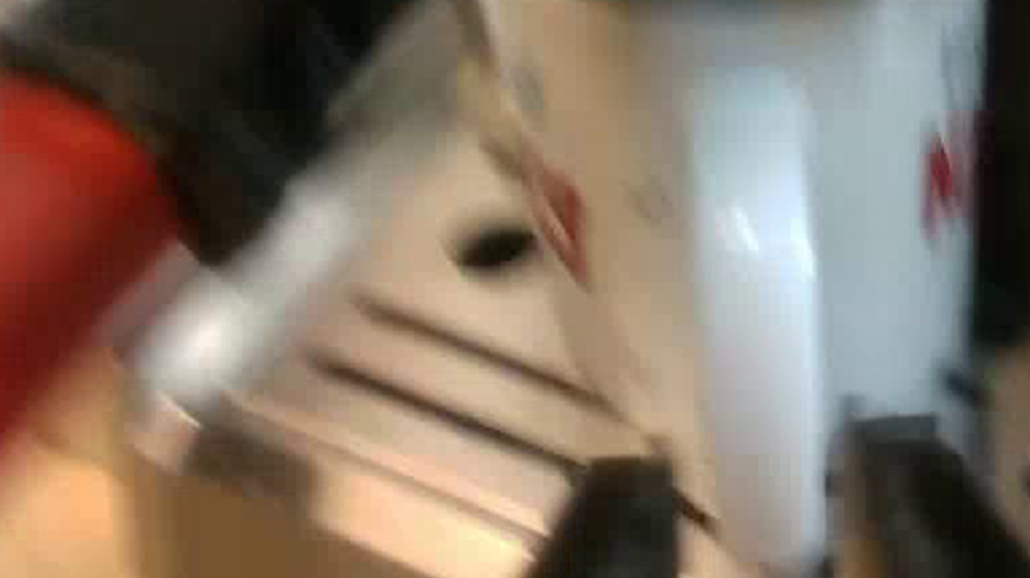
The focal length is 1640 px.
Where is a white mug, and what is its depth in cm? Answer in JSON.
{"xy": [735, 20], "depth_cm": 22.7}
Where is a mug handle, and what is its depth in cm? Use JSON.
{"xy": [754, 216], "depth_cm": 23.6}
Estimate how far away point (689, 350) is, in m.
0.260
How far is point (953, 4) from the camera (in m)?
0.247
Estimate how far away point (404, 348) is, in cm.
32.6
